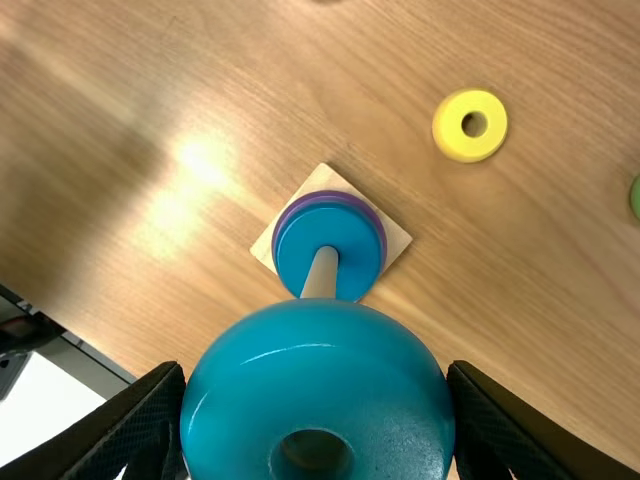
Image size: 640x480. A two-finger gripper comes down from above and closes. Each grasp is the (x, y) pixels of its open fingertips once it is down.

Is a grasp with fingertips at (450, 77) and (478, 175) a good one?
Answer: Yes

